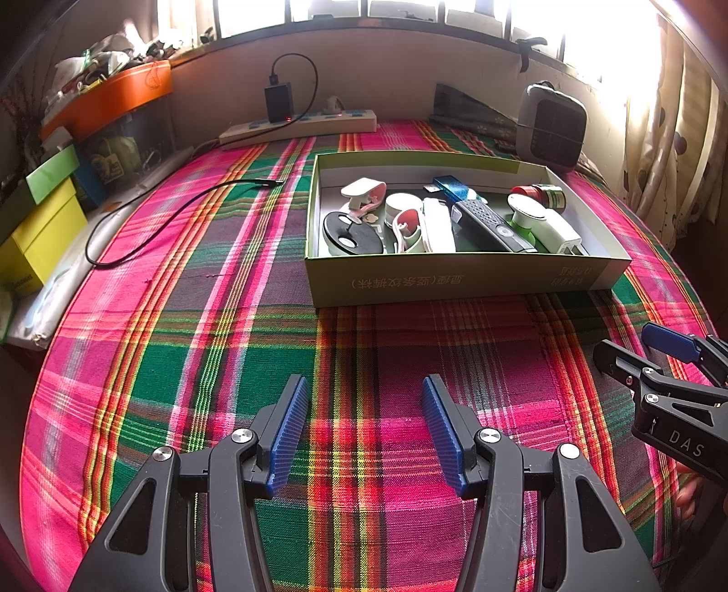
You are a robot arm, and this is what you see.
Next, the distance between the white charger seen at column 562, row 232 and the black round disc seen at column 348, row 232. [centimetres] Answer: 16.4cm
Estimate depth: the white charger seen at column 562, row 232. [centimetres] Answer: 17.2cm
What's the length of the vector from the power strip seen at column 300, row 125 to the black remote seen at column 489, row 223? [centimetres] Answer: 34.1cm
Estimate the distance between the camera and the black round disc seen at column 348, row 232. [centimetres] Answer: 16.1cm
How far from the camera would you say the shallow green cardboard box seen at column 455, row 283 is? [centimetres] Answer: 14.4cm
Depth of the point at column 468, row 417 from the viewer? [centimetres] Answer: 8.4cm
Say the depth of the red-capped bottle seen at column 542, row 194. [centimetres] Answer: 19.3cm
